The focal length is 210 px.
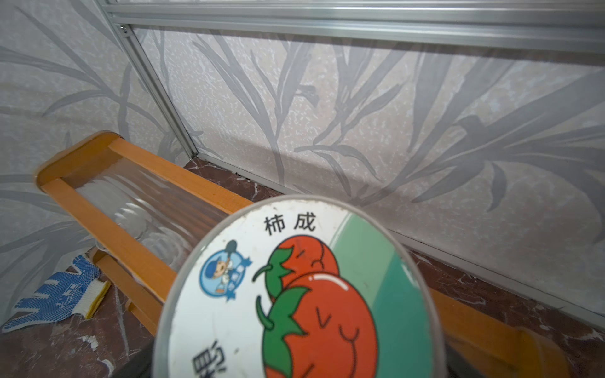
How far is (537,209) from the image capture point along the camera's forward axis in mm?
322

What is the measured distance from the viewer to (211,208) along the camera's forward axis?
0.731 feet

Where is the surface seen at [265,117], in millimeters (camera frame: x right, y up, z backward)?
(-71, 159, -499)

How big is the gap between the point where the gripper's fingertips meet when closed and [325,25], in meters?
0.31

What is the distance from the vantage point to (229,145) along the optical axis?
65.6 cm

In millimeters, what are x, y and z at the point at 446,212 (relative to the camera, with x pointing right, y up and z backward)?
(292, -40, -411)

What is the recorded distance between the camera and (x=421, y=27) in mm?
233

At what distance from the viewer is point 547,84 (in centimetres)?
23.5

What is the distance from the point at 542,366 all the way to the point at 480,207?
328 millimetres

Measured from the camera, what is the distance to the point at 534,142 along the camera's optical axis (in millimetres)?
273

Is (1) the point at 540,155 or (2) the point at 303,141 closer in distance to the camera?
(1) the point at 540,155

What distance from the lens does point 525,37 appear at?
0.640 ft

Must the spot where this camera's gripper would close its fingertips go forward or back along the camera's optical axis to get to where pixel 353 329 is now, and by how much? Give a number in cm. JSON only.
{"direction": "back", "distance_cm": 3.5}

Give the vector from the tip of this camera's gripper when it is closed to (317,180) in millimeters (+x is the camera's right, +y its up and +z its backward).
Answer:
(54, 73, -455)

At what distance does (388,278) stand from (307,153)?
17.66 inches

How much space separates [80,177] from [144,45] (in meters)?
0.44

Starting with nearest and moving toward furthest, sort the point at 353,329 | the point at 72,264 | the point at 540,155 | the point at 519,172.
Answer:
the point at 353,329 < the point at 540,155 < the point at 519,172 < the point at 72,264

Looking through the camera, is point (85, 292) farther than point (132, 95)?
No

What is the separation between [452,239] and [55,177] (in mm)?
669

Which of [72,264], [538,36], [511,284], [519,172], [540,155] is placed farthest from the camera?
[72,264]

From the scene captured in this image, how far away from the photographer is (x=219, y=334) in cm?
6.1

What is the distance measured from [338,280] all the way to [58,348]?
25.95 inches

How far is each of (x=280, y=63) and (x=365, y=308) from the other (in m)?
0.41

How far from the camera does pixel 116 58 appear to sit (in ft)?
1.78

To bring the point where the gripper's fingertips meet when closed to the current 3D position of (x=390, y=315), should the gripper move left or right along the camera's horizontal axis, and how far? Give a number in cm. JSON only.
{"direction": "right", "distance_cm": 2.7}

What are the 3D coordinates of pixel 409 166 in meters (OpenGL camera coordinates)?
(0.208, 0.040, -0.389)

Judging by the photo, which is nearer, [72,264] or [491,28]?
[491,28]
